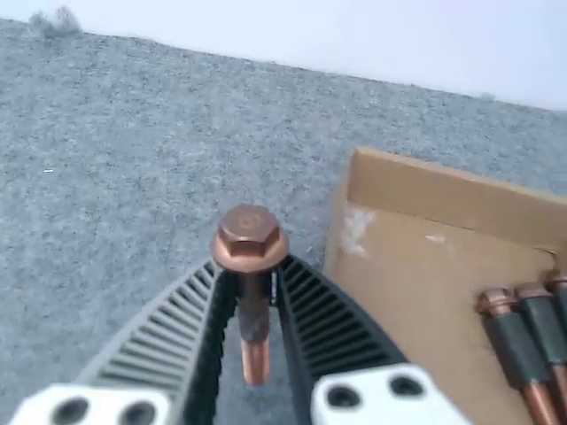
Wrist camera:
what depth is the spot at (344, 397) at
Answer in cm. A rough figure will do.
7 cm or so.

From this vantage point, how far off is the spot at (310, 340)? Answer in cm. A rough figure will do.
Approximately 9 cm.

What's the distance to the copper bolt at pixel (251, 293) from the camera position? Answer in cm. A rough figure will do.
The camera is 12 cm from the copper bolt at pixel (251, 293).

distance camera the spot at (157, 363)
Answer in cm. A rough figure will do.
I'd say 8 cm.

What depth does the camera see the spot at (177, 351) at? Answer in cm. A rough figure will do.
I'd say 9 cm.

